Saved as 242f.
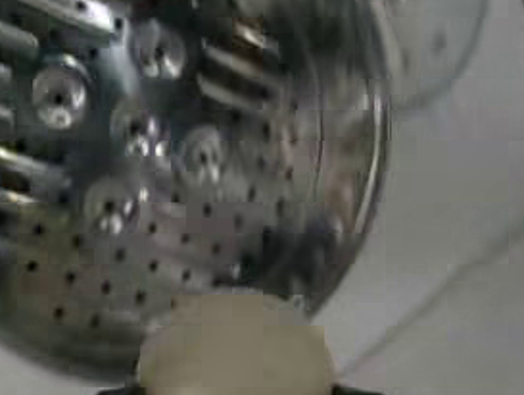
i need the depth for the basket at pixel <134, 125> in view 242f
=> 0.398m
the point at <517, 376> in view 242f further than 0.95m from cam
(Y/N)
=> N
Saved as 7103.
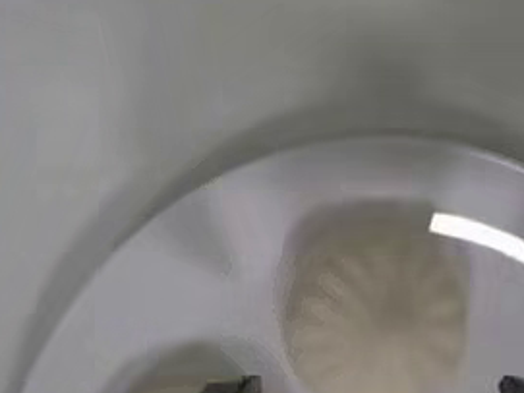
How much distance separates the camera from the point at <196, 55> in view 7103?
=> 0.289m
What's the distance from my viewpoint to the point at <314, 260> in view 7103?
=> 0.274m
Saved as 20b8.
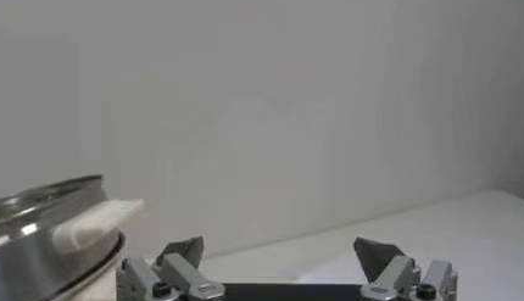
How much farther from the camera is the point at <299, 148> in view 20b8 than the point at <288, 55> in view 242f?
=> 0.268m
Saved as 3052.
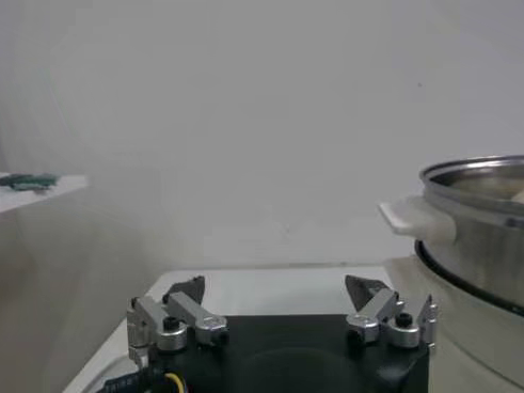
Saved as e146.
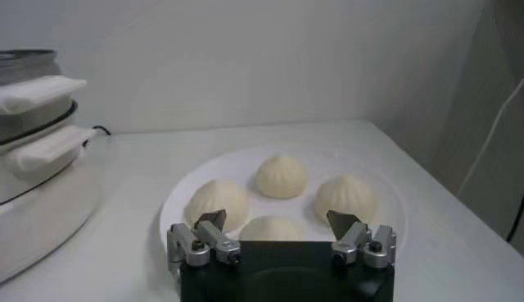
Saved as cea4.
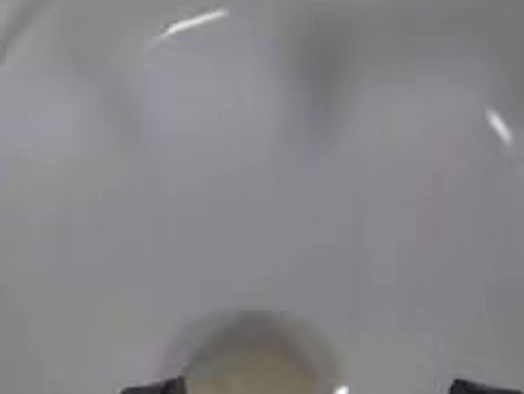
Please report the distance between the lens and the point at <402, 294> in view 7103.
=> 0.277m
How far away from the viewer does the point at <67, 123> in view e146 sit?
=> 0.348m
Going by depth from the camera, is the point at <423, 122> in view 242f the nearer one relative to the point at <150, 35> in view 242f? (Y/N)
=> N
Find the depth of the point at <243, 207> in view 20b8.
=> 0.720m
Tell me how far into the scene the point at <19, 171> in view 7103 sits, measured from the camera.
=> 0.287m
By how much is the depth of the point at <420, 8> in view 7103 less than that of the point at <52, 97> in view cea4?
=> 0.047m
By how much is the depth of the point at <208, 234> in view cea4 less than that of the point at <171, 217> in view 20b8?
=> 0.377m
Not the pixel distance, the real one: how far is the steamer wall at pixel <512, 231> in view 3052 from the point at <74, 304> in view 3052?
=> 0.803m
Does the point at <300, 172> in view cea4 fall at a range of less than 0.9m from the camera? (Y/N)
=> Y
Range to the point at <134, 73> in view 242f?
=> 0.395m
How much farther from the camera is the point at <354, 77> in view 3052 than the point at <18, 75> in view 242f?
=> 0.239m
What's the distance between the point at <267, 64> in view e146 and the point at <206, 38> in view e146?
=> 0.143m
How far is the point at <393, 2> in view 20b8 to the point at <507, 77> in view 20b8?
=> 0.232m
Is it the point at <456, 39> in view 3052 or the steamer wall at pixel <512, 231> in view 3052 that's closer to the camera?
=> The steamer wall at pixel <512, 231> in view 3052
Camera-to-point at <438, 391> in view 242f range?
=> 0.648m
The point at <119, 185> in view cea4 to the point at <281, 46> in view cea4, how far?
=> 0.106m
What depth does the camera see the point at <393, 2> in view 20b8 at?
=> 0.655m
